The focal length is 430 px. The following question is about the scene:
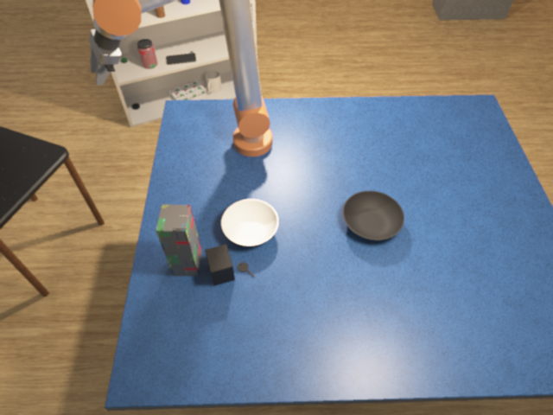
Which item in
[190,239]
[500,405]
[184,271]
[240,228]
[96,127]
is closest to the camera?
[190,239]

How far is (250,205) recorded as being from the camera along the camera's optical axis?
3.969ft

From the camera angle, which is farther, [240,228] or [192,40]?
[192,40]

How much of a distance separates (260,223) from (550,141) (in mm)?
1911

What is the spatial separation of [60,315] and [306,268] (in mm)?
1137

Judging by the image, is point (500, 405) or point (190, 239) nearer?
point (190, 239)

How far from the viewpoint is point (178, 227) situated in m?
0.950

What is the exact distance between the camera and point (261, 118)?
126.0 centimetres

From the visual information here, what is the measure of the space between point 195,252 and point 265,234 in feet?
0.682

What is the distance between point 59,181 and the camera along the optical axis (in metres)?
2.136

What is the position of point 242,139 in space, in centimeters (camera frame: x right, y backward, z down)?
(-10.7, -136.2, -21.3)

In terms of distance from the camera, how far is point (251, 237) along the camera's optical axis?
117.6cm

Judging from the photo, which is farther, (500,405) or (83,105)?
(83,105)

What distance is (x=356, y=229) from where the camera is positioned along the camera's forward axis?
1.186 metres

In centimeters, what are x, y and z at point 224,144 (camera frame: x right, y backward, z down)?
(-16.9, -139.8, -20.2)

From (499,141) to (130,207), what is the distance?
5.129ft

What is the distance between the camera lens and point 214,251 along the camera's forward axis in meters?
1.071

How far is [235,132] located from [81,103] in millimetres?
1539

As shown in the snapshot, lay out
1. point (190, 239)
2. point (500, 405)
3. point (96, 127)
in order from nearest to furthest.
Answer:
point (190, 239) → point (500, 405) → point (96, 127)

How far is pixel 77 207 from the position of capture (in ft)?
6.699

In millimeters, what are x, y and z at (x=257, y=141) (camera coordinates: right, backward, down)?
(-58, -1350, -206)

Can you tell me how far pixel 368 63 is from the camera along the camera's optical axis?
2.735m

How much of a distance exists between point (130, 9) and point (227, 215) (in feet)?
1.786
